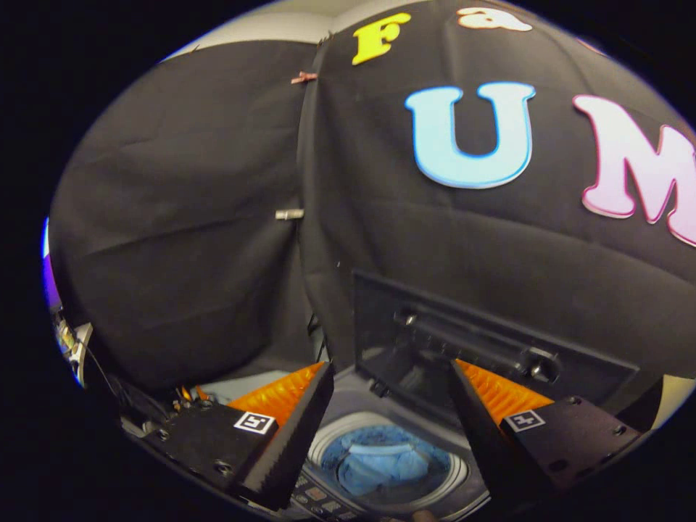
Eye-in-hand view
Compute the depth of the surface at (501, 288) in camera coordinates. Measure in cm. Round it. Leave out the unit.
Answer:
43
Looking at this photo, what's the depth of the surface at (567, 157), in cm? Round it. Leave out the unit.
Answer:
24
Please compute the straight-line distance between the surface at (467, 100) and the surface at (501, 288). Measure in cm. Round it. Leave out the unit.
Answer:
52
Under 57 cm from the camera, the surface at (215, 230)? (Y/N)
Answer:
N
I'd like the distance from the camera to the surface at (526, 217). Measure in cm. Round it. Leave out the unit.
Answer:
35
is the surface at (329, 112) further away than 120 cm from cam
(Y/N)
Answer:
N
